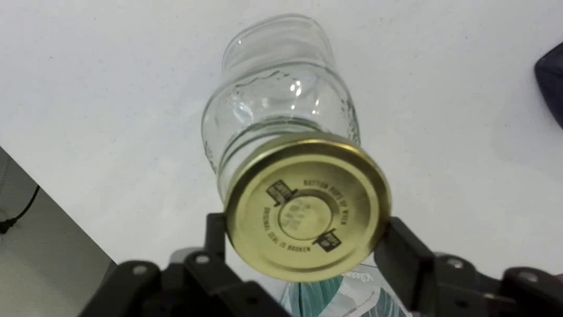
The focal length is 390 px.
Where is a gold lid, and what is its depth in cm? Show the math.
Pixel: (309, 204)
Edges: (226, 207), (390, 207)
Span in the image = 390 - 226 = 164 px
Real span: about 6.6 cm
Distance from the camera = focal length * real span / span in the image = 390 * 6.6 / 164 = 15.7 cm
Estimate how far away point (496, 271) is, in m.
0.424
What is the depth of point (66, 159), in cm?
39.3
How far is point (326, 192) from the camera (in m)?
0.153
